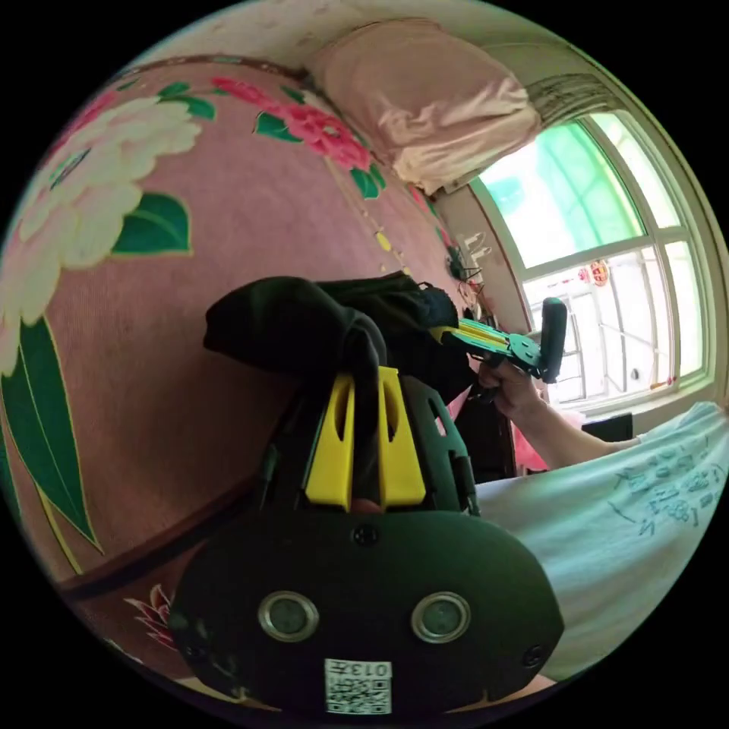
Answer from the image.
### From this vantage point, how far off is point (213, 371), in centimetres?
Its depth is about 14.6 centimetres.

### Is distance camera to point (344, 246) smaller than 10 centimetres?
no

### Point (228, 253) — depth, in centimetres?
Roughly 16.8 centimetres from the viewpoint.

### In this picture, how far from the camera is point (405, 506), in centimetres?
I'd estimate 6.1 centimetres.

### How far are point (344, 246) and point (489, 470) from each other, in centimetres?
Straight line: 81.2 centimetres.

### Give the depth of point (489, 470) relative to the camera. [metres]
0.655 metres, roughly.

